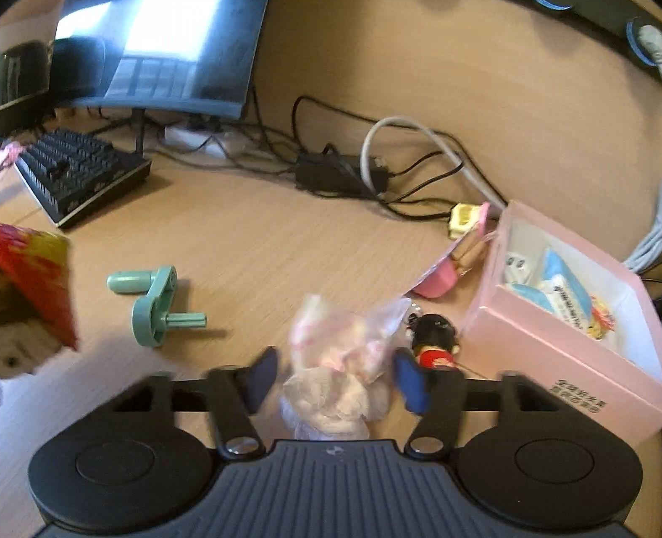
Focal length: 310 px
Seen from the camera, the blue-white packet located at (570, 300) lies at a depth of 7.4 in.
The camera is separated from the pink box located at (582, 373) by 5.7 in.
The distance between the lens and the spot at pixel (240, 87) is 10.6 in.
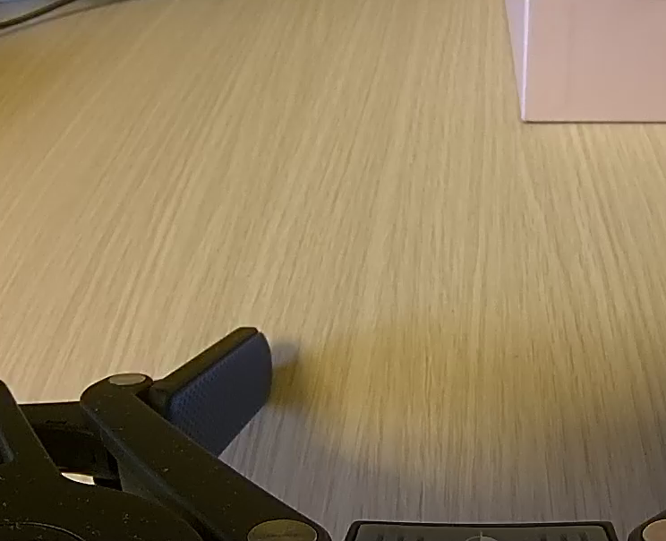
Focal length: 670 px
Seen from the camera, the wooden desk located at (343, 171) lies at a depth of 8.6 in.
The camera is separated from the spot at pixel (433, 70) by 10.0 in.
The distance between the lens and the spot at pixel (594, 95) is 8.1 in.
